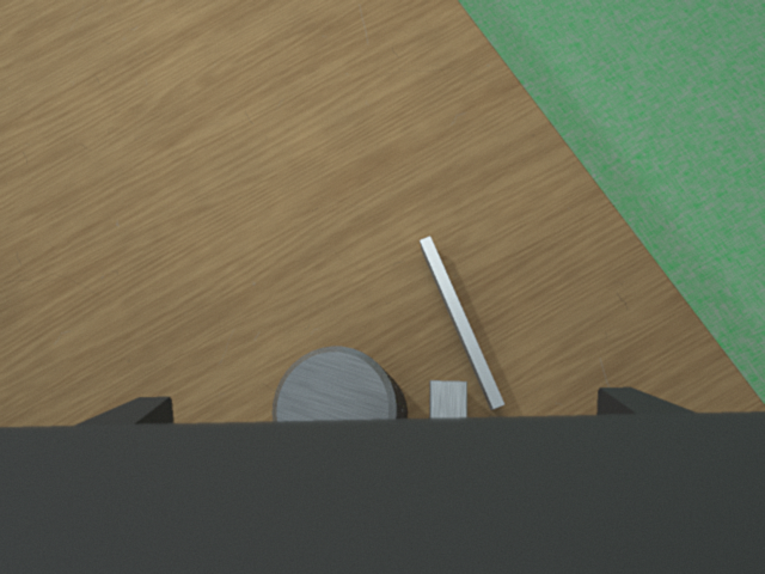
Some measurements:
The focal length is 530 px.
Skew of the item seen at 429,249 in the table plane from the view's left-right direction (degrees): 69
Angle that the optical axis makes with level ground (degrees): 74
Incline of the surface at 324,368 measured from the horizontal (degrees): 0
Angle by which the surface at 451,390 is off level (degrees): 0
